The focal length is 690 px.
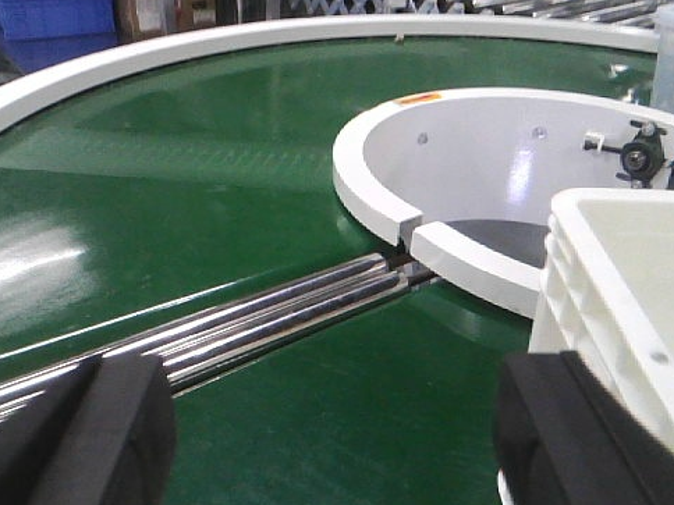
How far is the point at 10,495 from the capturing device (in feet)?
0.274

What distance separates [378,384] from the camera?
0.584m

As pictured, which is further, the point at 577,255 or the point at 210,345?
the point at 210,345

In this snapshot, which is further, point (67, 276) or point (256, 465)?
point (67, 276)

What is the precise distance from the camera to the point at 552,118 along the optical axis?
1139 millimetres

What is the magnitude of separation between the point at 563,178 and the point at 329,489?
0.835 meters

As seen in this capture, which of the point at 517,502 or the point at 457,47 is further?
the point at 457,47

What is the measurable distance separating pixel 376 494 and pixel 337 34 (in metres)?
1.296

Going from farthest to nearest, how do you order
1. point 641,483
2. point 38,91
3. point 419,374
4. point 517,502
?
point 38,91
point 419,374
point 517,502
point 641,483

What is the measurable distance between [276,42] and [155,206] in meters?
0.805

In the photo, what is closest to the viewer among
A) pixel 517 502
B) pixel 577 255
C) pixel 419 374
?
pixel 517 502

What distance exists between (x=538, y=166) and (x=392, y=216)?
1.706 feet

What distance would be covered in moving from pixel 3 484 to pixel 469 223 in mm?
1174

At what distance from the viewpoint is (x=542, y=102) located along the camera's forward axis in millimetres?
1133

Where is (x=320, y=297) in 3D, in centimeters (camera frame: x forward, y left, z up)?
(69.2, 1.6, -4.5)

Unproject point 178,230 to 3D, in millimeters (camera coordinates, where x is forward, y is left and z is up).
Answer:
(798, 184, 26)

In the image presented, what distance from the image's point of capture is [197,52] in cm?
141.9

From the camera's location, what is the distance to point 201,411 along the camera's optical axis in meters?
0.550

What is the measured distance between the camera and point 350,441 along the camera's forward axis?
529 mm

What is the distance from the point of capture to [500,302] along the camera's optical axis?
66.4 centimetres

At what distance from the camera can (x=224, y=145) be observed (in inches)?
40.27

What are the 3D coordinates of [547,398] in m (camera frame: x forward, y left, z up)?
(0.105, -0.032, -0.022)

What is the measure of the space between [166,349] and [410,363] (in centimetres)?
21.6
